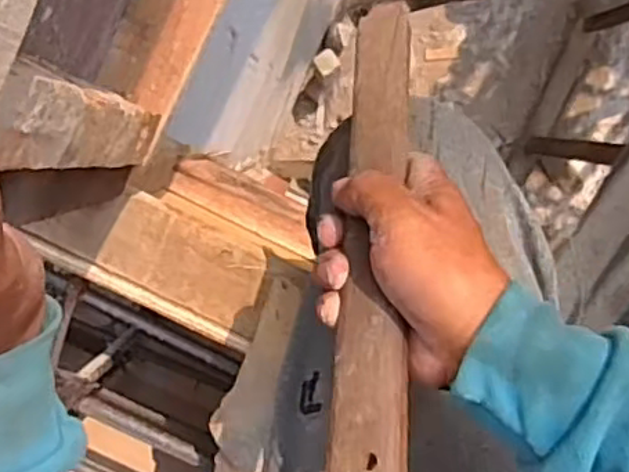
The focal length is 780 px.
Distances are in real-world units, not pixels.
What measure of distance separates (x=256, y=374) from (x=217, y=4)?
0.249 metres

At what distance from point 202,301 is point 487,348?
28.0 centimetres

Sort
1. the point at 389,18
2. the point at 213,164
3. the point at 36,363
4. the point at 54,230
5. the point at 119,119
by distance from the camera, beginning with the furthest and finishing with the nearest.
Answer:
the point at 213,164 → the point at 54,230 → the point at 389,18 → the point at 119,119 → the point at 36,363

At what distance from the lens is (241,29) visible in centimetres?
122.8

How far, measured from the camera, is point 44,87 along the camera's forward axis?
25.5cm

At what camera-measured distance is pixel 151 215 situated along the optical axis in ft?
1.785

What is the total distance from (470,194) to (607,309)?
0.146 metres

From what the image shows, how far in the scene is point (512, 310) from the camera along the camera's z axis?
0.319 m

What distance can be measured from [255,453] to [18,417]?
11.38 inches

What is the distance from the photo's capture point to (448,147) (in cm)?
45.2

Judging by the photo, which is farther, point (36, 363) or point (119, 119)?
point (119, 119)

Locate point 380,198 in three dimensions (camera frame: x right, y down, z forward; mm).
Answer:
(29, -17, 350)

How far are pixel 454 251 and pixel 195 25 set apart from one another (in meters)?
0.262

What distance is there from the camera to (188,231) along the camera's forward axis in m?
0.546

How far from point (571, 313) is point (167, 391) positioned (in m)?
0.524

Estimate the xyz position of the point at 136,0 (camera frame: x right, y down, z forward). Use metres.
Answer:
(-0.116, -0.152, 0.496)

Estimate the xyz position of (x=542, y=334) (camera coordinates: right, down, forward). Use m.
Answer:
(0.089, 0.038, 0.314)

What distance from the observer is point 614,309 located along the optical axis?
1.711 ft

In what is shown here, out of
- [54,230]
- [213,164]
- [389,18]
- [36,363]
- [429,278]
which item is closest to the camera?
[36,363]

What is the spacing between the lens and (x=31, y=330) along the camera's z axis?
26.5cm

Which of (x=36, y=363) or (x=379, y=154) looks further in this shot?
(x=379, y=154)

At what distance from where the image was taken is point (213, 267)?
21.57 inches
